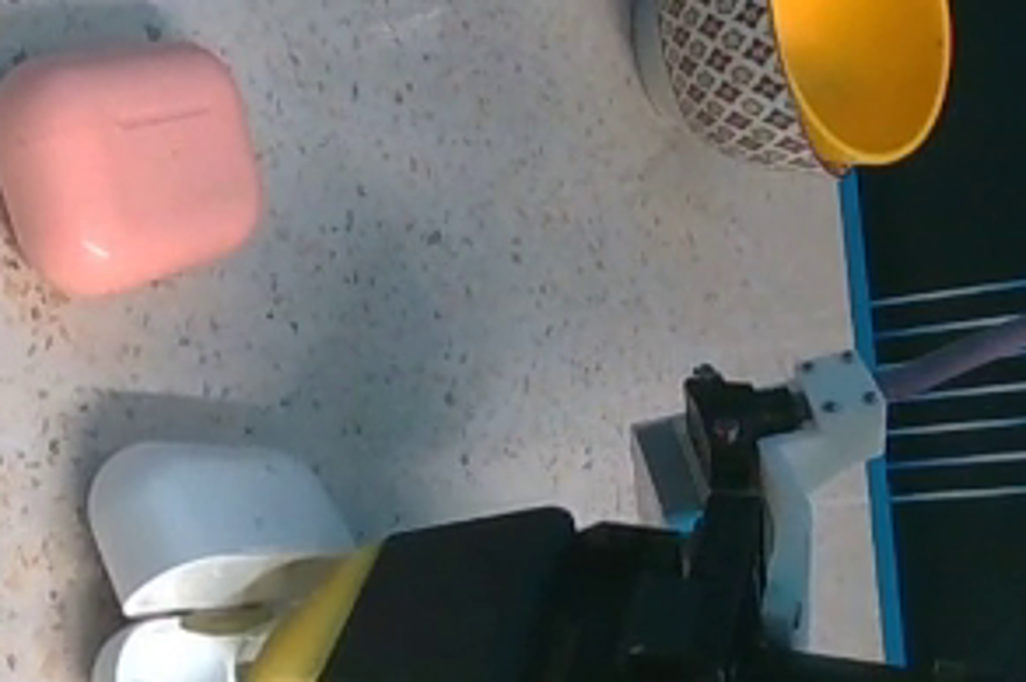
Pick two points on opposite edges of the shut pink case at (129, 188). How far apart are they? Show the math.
Actual span ~ 4.3 cm
Edges: (96, 49), (151, 280)
Apparent span = sqrt((151 - 96)**2 + (280 - 49)**2) = 237 px
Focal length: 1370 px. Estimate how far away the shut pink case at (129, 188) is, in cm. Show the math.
Distance = focal length * actual span / apparent span = 1370 * 4.3 / 237 = 24.9 cm
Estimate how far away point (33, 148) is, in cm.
23.8
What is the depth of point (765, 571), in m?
0.260
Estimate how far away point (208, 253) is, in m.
0.269
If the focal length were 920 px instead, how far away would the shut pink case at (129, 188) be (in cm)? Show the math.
Distance = focal length * actual span / apparent span = 920 * 4.3 / 237 = 16.7 cm
